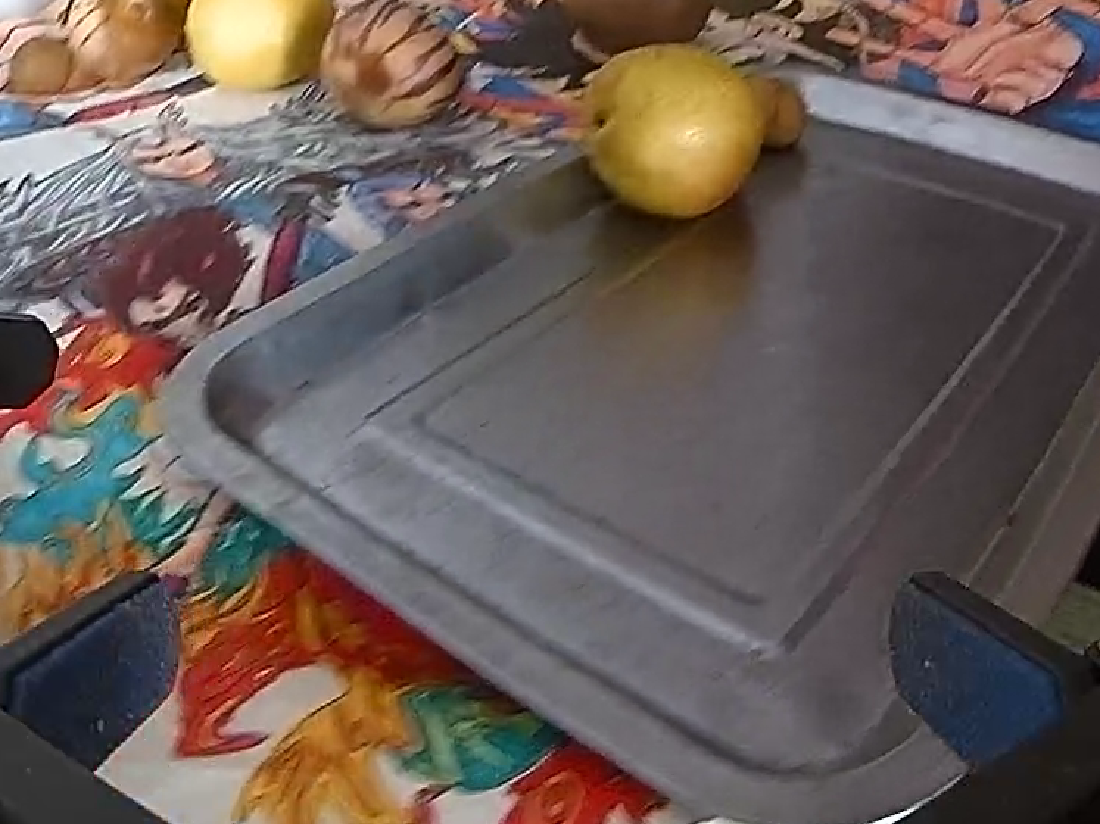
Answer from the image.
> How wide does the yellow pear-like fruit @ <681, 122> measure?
Around 0.055 m.
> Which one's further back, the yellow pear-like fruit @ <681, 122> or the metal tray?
The yellow pear-like fruit.
